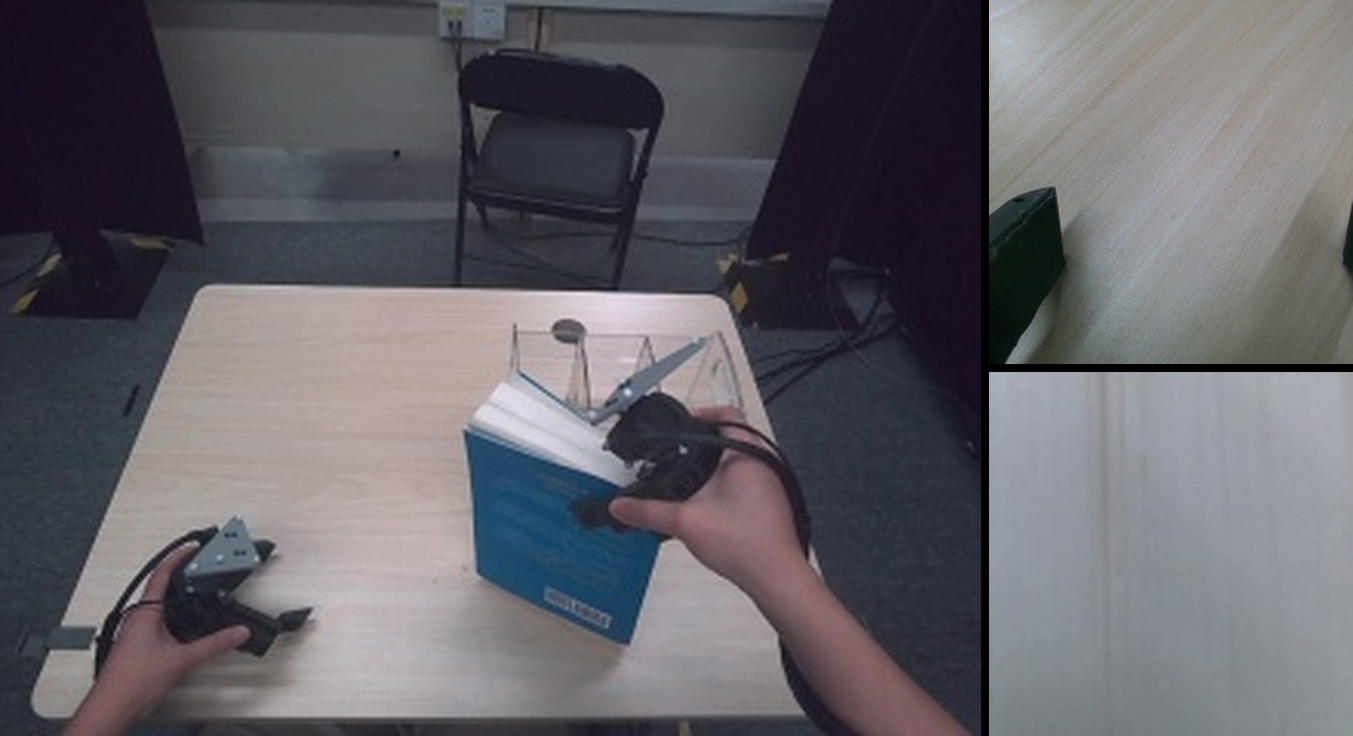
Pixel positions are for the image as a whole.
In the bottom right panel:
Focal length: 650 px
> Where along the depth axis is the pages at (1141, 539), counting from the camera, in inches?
around 2.5 in
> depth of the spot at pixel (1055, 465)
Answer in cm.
around 6.3 cm
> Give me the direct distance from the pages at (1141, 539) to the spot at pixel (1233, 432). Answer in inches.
around 0.5 in
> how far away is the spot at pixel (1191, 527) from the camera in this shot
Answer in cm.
around 6.4 cm
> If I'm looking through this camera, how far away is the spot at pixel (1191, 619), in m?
around 0.063 m
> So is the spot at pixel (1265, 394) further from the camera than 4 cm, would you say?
yes
